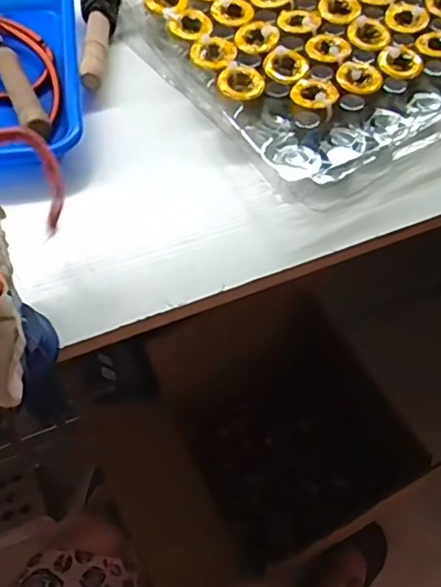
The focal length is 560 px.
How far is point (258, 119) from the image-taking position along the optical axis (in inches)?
20.47

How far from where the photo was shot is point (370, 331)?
1.341 m

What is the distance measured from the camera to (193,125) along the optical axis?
536mm

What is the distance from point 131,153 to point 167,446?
549mm

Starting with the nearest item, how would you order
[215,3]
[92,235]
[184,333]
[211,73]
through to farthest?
1. [92,235]
2. [211,73]
3. [215,3]
4. [184,333]

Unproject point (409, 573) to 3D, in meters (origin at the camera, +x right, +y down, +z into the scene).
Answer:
(0.422, 0.623, 1.152)

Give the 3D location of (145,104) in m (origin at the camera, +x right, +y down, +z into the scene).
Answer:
(-0.067, -0.166, 0.547)

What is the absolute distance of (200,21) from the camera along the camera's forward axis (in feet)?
1.845

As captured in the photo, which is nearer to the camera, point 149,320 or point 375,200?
point 149,320

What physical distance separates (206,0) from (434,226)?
1.016 ft

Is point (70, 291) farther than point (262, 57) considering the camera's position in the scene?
No

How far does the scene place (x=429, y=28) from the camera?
55.7 cm

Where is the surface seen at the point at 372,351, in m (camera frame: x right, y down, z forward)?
(0.369, 0.144, 1.347)

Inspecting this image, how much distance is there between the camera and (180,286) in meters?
0.436

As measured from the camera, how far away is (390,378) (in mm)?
1324

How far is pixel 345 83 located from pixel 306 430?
0.573 metres

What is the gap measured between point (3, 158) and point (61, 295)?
5.29 inches

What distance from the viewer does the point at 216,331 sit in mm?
956

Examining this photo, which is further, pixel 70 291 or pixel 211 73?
pixel 211 73

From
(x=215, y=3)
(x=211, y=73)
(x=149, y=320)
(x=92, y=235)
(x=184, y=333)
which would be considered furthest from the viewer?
(x=184, y=333)

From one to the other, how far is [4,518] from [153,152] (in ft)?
2.508

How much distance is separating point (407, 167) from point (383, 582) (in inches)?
40.40

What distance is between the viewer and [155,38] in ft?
1.888
